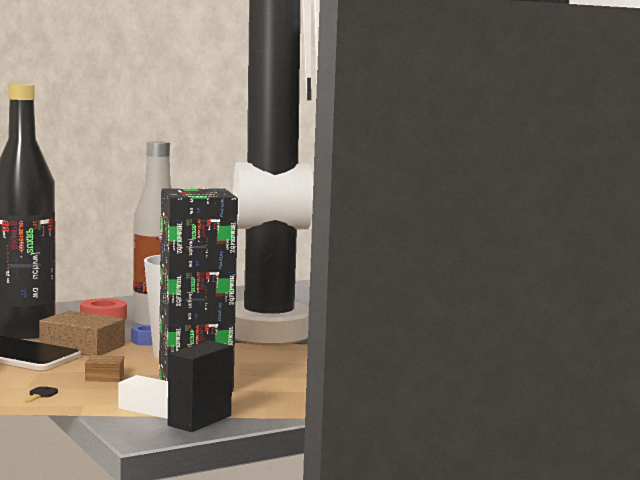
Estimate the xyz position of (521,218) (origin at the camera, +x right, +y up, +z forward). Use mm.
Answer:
(129, 14, 737)

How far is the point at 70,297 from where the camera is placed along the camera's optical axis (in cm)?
458.3

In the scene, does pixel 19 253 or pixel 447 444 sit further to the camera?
pixel 19 253

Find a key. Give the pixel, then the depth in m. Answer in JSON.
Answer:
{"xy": [41, 393], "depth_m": 1.164}

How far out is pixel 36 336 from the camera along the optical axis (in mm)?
1382

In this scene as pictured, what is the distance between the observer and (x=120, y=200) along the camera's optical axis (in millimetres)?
4368

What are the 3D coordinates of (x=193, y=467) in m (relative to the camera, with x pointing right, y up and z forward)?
(-0.116, -0.209, 1.051)

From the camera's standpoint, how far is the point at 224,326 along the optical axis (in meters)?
1.19

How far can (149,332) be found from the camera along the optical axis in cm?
136.2

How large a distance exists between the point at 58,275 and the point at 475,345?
13.246ft

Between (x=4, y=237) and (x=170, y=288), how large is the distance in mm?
298

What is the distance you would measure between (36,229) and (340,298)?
0.77 m

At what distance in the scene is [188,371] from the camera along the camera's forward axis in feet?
3.50

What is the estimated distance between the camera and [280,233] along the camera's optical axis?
1383mm

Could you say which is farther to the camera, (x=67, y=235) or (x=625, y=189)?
(x=67, y=235)

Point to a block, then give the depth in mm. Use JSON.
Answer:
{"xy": [144, 396], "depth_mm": 1120}

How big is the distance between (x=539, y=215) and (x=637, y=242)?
0.310 feet

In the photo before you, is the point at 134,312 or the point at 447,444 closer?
the point at 447,444

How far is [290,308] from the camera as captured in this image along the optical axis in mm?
1412
